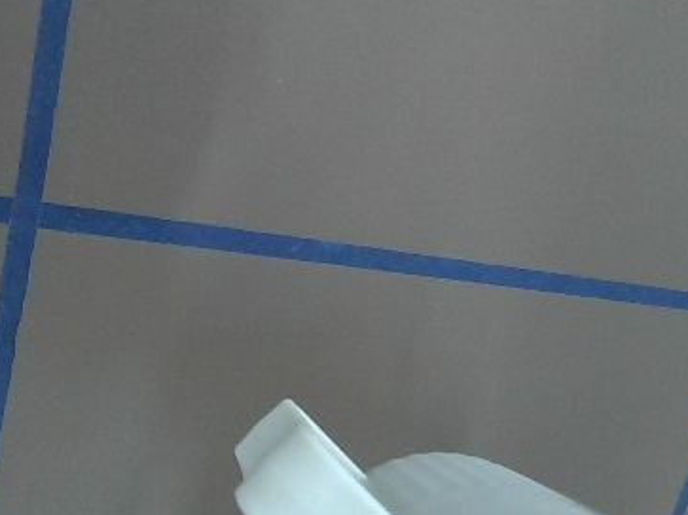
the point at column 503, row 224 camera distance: 40 cm
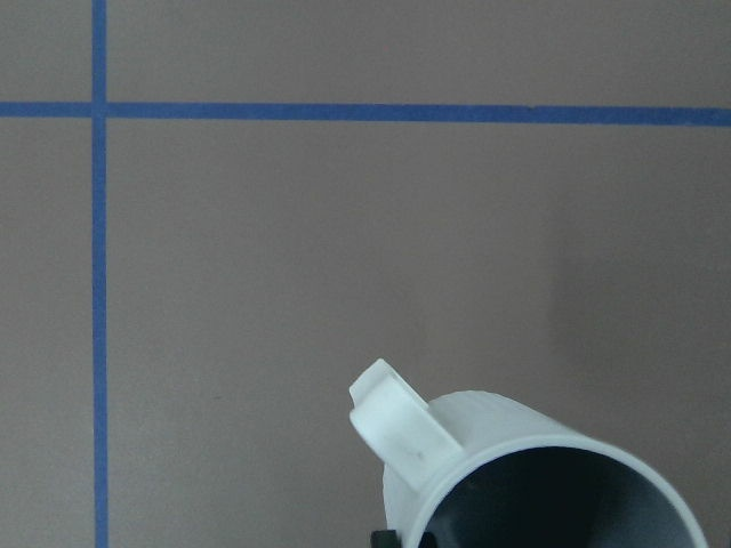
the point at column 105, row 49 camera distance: 34 cm
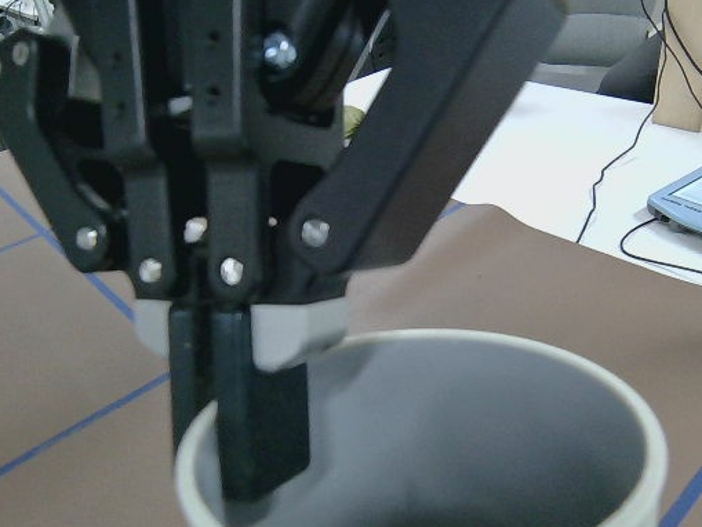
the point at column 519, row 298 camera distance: 63 cm
